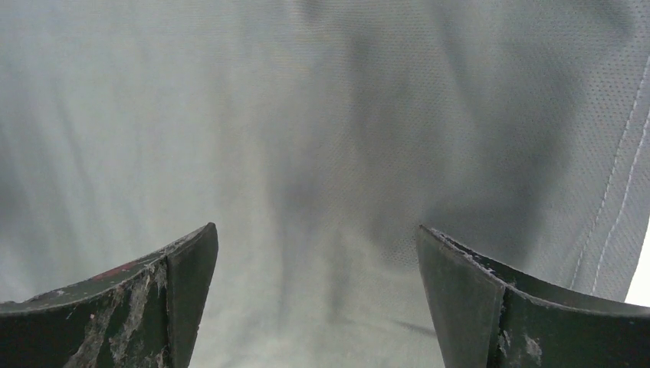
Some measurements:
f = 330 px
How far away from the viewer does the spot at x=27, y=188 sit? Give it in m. 0.270
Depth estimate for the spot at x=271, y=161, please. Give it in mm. 173
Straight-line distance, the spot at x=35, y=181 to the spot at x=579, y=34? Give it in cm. 35.8
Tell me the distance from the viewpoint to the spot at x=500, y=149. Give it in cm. 13.1
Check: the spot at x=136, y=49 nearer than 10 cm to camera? no
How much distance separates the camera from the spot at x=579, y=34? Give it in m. 0.113
